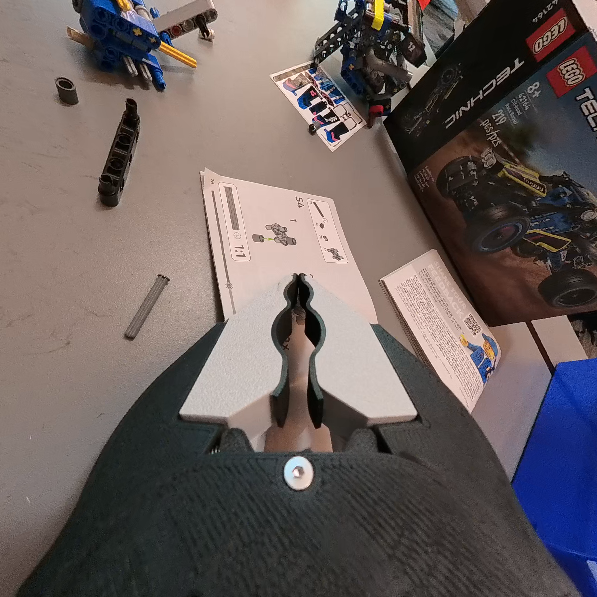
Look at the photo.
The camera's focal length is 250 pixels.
From the viewpoint of this photo, point (x=573, y=462) is 21.1 centimeters away.
Measured from the camera, point (x=376, y=11) is 20.6 centimeters away.
The camera sees point (x=54, y=195) at a depth of 11.2 centimeters.
The picture puts point (x=408, y=157) at a depth of 26.9 centimeters.
Seen from the camera, point (x=580, y=334) lies at a depth of 170.9 centimeters.
The distance from the camera to point (x=479, y=155) exceeds that to point (x=199, y=231) by 8.3 centimeters.
